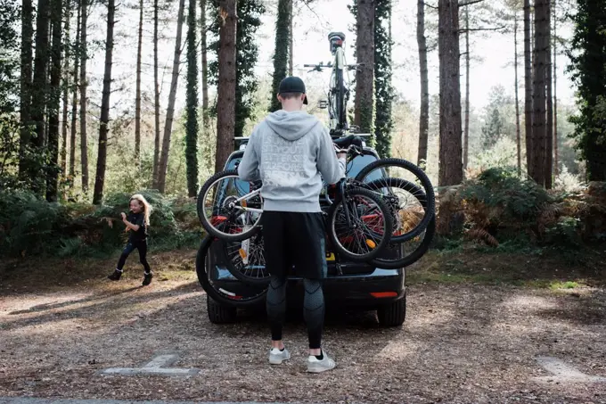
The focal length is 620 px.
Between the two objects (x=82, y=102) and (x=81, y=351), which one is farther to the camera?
(x=82, y=102)

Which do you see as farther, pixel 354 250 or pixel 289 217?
pixel 354 250

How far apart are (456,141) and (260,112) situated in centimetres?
2149

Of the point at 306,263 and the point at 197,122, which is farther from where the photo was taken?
the point at 197,122

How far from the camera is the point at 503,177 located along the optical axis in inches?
495

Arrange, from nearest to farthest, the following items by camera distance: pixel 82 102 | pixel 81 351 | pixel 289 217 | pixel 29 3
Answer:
pixel 289 217 < pixel 81 351 < pixel 29 3 < pixel 82 102

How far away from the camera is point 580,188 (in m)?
12.3

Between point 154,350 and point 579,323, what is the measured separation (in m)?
4.91

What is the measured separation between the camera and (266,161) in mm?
5012

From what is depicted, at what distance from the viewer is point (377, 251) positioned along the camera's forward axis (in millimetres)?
5699

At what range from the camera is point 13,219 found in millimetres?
13336

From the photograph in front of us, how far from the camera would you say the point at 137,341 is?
640 centimetres

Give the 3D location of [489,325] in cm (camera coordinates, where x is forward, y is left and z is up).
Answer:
(708, -214, -142)

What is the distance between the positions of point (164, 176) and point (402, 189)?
23.1 metres

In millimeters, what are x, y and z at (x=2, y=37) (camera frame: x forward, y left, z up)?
(15547, 7568, 4126)

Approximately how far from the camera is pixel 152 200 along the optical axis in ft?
46.4

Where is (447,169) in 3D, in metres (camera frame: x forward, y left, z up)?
(13.77, -3.23, 0.73)

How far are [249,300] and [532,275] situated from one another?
248 inches

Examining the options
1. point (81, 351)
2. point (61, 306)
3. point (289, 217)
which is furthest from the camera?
point (61, 306)

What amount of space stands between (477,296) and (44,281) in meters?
8.06

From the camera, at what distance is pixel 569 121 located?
68.2 ft

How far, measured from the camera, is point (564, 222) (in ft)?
37.4

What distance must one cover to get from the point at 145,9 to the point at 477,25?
1654cm
